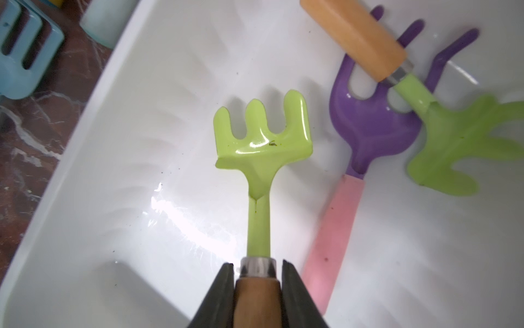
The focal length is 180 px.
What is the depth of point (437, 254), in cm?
13.4
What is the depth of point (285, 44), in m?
0.15
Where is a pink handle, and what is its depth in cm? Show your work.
Location: (324, 260)
Edge pixels: (316, 238), (346, 248)
Apparent size = √((346 − 316)² + (248 − 238)²) = 32 px
Actual size ≈ 2.3 cm
Distance from the camera = focal length × actual size ÷ apparent size = 180 × 2.3 ÷ 32 = 12.9 cm
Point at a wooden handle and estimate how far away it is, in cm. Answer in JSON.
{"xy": [342, 17], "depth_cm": 11.9}
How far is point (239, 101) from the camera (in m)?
0.16
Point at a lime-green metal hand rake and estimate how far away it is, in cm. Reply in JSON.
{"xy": [259, 154], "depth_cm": 12.8}
